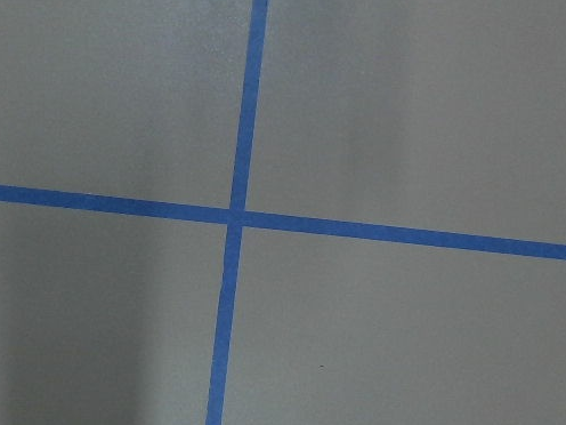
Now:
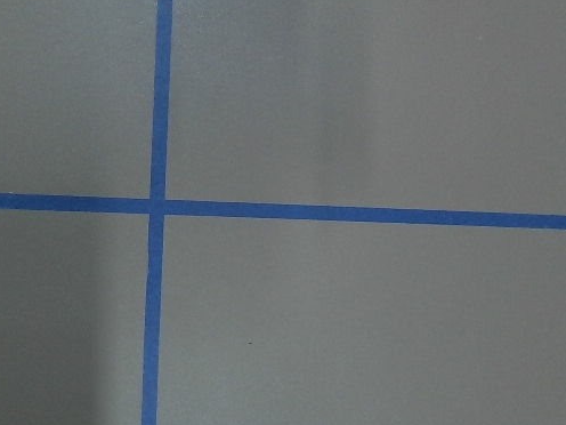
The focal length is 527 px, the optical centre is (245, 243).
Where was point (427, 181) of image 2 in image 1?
[518, 208]
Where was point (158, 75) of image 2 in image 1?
[245, 83]
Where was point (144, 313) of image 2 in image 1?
[215, 326]
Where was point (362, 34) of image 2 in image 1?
[459, 52]
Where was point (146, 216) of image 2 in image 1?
[224, 226]
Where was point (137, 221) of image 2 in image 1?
[214, 230]
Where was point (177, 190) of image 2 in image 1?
[257, 202]
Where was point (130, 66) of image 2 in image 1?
[218, 72]
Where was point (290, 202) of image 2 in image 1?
[373, 222]
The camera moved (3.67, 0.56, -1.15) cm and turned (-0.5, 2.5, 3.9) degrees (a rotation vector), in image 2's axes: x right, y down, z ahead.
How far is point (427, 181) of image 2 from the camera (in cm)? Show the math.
Same point in image 1: (518, 208)
Lens distortion: small
Without the rotation = (518, 208) rotated by (0.5, -2.5, -3.9) degrees = (487, 187)
Shift in x = 487 - 427 = 60 px
Pixels from centre = 487 - 245 = 242 px
Depth = (focal length * move right - pixels from centre * move ahead) / shift = (527 * 3.67 - 242 * (-1.15)) / 60 = (1934.09 - (-278.3)) / 60 = 2212.39 / 60 = 36.9 cm
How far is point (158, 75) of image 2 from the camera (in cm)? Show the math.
Same point in image 1: (245, 83)
Lens distortion: small
Without the rotation = (245, 83) rotated by (0.5, -2.5, -3.9) degrees = (211, 79)
Shift in x = 211 - 158 = 53 px
Pixels from centre = 211 - 245 = -34 px
Depth = (focal length * move right - pixels from centre * move ahead) / shift = (527 * 3.67 - (-34) * (-1.15)) / 53 = (1934.09 - 39.1) / 53 = 1894.99 / 53 = 35.8 cm
